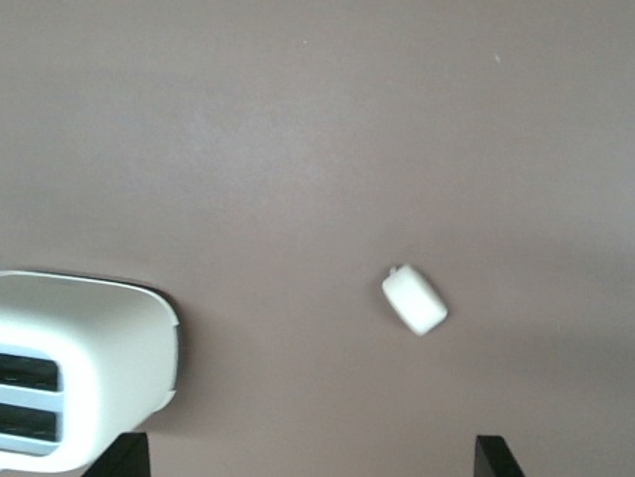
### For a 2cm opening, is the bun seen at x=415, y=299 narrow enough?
no

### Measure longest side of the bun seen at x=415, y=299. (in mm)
70mm or so.

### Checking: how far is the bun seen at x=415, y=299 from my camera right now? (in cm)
I'd say 52.3cm.

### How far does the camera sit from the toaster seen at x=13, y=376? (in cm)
I'd say 44.8cm.

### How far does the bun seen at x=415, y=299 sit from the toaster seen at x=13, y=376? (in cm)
It's about 35.1cm.

